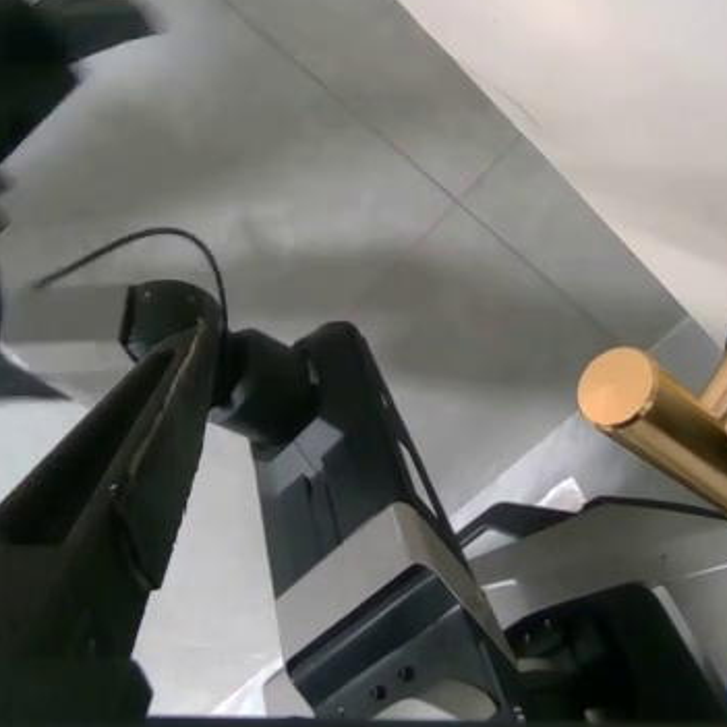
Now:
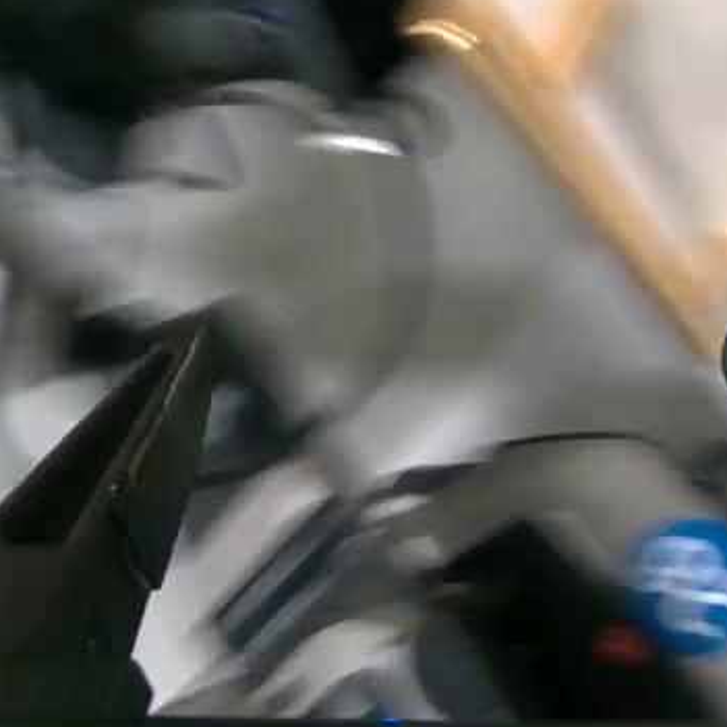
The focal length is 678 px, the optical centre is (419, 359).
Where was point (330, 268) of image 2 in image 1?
[446, 286]
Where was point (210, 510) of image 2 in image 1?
[301, 544]
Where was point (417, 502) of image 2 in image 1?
[507, 538]
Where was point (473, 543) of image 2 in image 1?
[558, 598]
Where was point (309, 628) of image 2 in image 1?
[381, 687]
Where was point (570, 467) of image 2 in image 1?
[672, 540]
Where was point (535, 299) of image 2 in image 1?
[658, 327]
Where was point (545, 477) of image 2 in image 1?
[643, 545]
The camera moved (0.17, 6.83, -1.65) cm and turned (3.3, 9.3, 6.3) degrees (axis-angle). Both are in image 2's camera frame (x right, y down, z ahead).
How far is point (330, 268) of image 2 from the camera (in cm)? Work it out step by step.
Same point in image 1: (446, 286)
Lens distortion: small
With the camera's turn undone = (446, 286) rotated by (-3.3, -9.3, -6.3) degrees = (330, 328)
Parallax in y = 328 - 268 = 60 px
Pixels from centre = 328 - 359 = -31 px
Depth = (focal length · move down - pixels from centre · move ahead) / parallax = (678 · 6.83 - (-31) · (-1.65)) / 60 = (4630.74 - 51.15) / 60 = 4579.59 / 60 = 76.3 cm
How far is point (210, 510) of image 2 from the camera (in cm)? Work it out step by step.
Same point in image 1: (301, 544)
Lens distortion: small
With the camera's turn undone = (301, 544) rotated by (-3.3, -9.3, -6.3) degrees = (205, 614)
Parallax in y = 614 - 510 = 104 px
Pixels from centre = 614 - 359 = 255 px
Depth = (focal length · move down - pixels from centre · move ahead) / parallax = (678 · 6.83 - 255 · (-1.65)) / 104 = (4630.74 - (-420.75)) / 104 = 5051.49 / 104 = 48.6 cm
